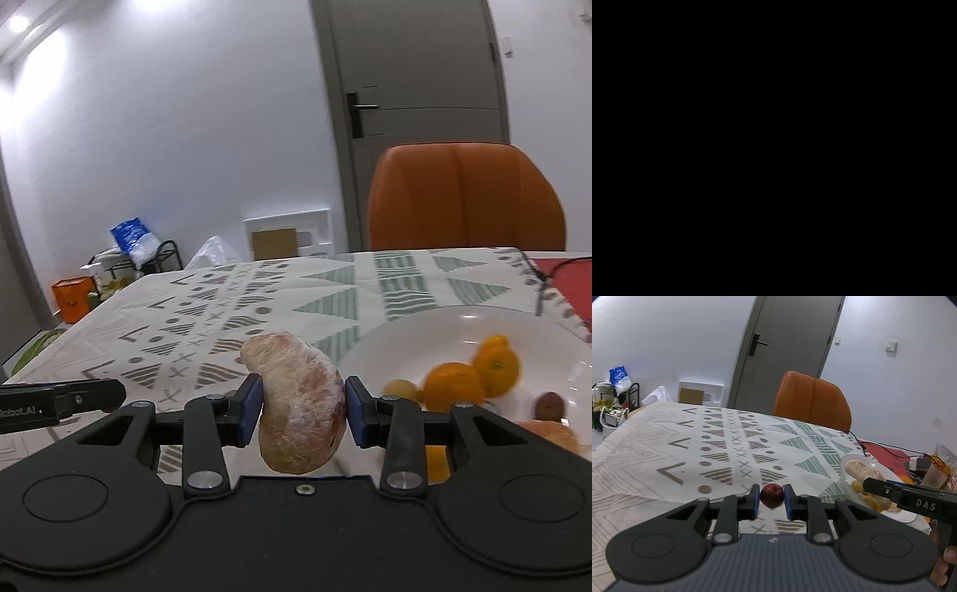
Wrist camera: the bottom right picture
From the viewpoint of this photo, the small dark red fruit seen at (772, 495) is 130 mm away.
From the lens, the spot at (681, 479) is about 213 mm away.
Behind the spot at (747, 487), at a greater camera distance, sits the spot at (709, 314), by 881 mm.
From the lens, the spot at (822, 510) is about 83 mm away.
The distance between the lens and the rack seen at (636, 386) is 1241 mm.
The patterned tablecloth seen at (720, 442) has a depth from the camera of 328 mm.
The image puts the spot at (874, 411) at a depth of 1042 mm.
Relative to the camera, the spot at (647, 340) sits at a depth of 1058 mm.
